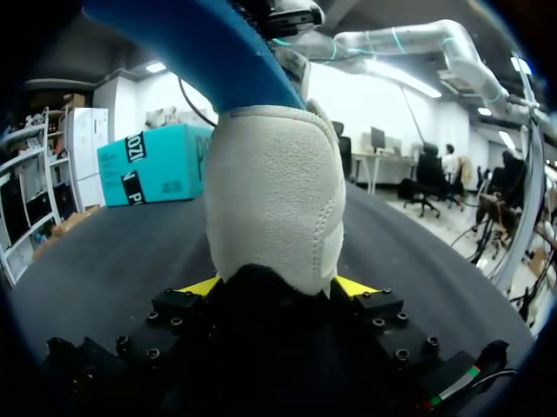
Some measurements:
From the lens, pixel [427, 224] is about 1.87 m away.
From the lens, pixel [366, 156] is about 2.52 m away.
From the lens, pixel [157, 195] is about 0.33 m away.
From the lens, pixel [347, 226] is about 0.23 m away.
